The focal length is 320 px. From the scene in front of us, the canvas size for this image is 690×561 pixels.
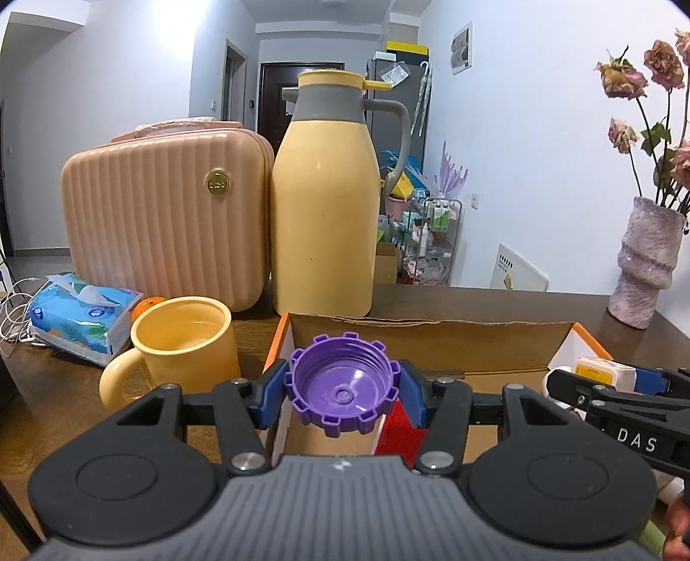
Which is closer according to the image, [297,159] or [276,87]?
[297,159]

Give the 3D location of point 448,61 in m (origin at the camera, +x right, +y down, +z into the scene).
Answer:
(0.803, -1.730, 1.933)

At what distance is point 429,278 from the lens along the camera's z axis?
2146 mm

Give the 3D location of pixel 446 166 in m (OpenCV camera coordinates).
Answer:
(0.749, -0.885, 2.156)

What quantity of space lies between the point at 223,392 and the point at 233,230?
290 millimetres

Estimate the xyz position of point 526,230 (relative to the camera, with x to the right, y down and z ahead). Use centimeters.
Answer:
(77.9, -24.3, 120.3)

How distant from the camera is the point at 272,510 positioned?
0.147 feet

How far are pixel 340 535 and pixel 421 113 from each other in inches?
120.86

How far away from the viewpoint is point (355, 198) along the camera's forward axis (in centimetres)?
36.2

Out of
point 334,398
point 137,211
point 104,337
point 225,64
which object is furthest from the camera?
point 225,64

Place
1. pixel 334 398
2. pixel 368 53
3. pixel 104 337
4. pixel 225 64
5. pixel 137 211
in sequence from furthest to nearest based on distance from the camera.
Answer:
pixel 368 53 > pixel 225 64 > pixel 137 211 > pixel 104 337 > pixel 334 398

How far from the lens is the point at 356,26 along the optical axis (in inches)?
129.37

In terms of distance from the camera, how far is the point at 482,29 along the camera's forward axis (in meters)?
1.321

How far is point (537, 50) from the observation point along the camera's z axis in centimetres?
90.1

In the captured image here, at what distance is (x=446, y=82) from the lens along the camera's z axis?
6.658 ft

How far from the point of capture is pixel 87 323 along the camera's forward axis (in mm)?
266

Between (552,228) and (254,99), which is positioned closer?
(552,228)

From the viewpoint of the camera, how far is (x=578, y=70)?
703 mm

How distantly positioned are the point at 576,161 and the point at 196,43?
270.8 centimetres

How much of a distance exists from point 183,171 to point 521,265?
4.267 ft

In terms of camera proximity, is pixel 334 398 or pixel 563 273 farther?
pixel 563 273

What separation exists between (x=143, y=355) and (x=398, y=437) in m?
0.206

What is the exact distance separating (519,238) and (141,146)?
1.404m
